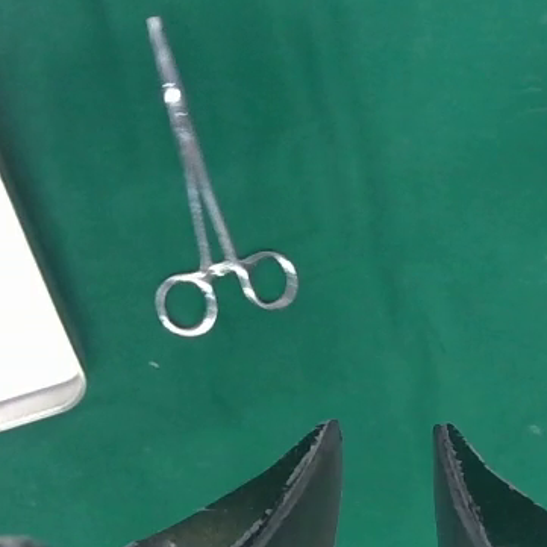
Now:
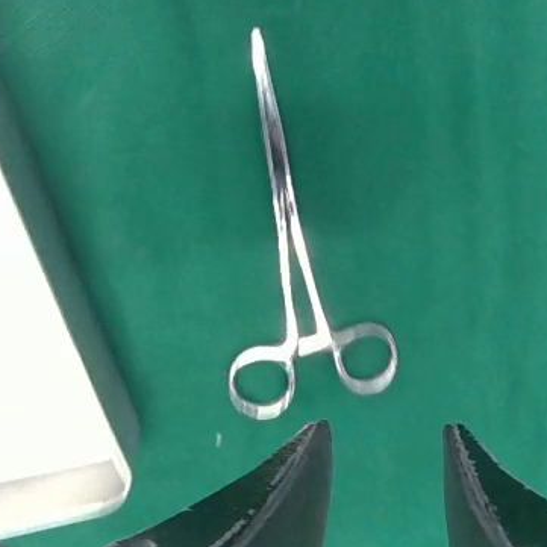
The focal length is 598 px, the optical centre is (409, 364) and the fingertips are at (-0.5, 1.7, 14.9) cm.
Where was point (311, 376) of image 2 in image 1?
[226, 299]
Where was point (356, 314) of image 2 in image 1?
[256, 242]
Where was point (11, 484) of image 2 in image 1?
out of view
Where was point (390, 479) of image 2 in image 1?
[305, 397]
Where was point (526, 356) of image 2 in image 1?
[399, 275]
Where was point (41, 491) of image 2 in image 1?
[2, 414]
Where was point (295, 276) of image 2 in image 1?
[203, 210]
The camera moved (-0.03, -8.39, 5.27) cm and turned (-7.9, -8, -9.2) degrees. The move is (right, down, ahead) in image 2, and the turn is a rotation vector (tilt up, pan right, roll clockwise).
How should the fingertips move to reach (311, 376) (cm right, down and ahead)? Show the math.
In image 1: (226, 299)
Lens distortion: small
With the camera's turn undone = (226, 299) rotated by (7.9, 8, 9.2) degrees = (329, 195)
Parallax in y = 195 - 376 = -181 px
Pixels from centre = 195 - 364 = -169 px
Depth = (focal length × move down - pixels from centre × move ahead) / parallax = (598 × (-8.39) - (-169) × 5.27) / (-181) = (-5017.22 - (-890.63)) / (-181) = -4126.59 / (-181) = 22.8 cm
Right of the camera = (x - centre x) × depth / focal length = (311 - 409) × 22.8 / 598 = -3.7 cm
Down from the camera = (y - centre y) × depth / focal length = (376 - 364) × 22.8 / 598 = 0.5 cm
From the fingertips = (right, down, depth) - fingertips = (-3.7, 0.5, 22.8) - (-0.5, 1.7, 14.9) = (-3.2, -1.2, 7.9) cm
Would the fingertips close on that exact spot? no
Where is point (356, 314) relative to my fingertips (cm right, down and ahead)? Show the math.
In image 1: (256, 242)
Lens distortion: small
With the camera's turn undone = (256, 242) rotated by (7.9, 8, 9.2) degrees = (366, 140)
Parallax in y = 140 - 314 = -174 px
Pixels from centre = 140 - 364 = -224 px
Depth = (focal length × move down - pixels from centre × move ahead) / parallax = (598 × (-8.39) - (-224) × 5.27) / (-174) = (-5017.22 - (-1180.48)) / (-174) = -3836.74 / (-174) = 22.1 cm
Right of the camera = (x - centre x) × depth / focal length = (356 - 409) × 22.1 / 598 = -2.0 cm
Down from the camera = (y - centre y) × depth / focal length = (314 - 364) × 22.1 / 598 = -1.8 cm
From the fingertips = (right, down, depth) - fingertips = (-2.0, -1.8, 22.1) - (-0.5, 1.7, 14.9) = (-1.5, -3.5, 7.2) cm
Would the fingertips close on that exact spot? no
